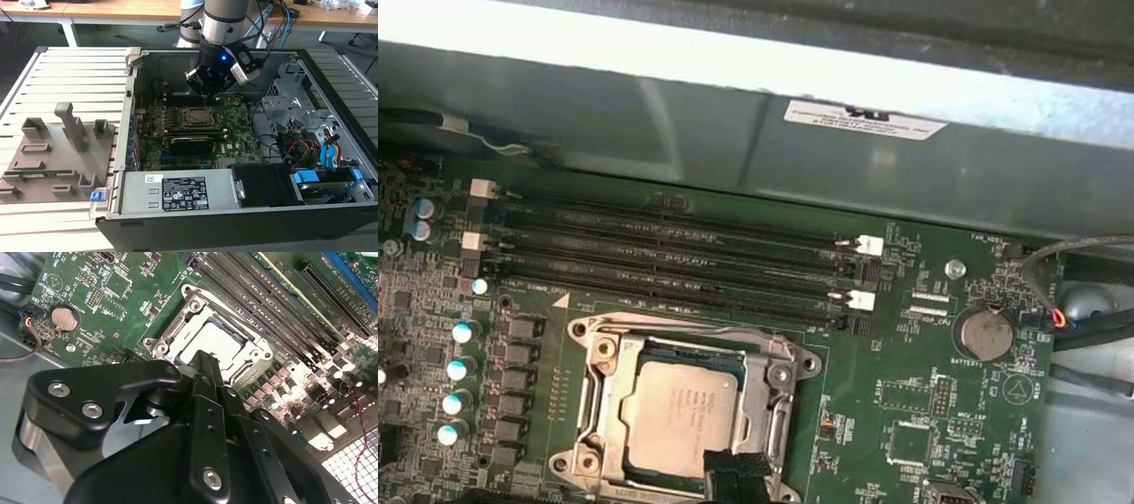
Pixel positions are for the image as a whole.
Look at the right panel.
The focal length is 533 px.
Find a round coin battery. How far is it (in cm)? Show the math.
Pixel: (982, 332)
Edge pixels: (964, 352), (1006, 311)
Size in the image = sqrt((1006 - 964)^2 + (352 - 311)^2) = 59 px
Real size ≈ 2.4 cm
Distance = focal length * real size / size in the image = 533 * 2.4 / 59 = 21.7 cm
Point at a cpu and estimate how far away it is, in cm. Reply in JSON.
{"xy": [680, 410], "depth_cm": 21.1}
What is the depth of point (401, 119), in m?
0.164
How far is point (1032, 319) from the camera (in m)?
0.215
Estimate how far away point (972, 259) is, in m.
0.217
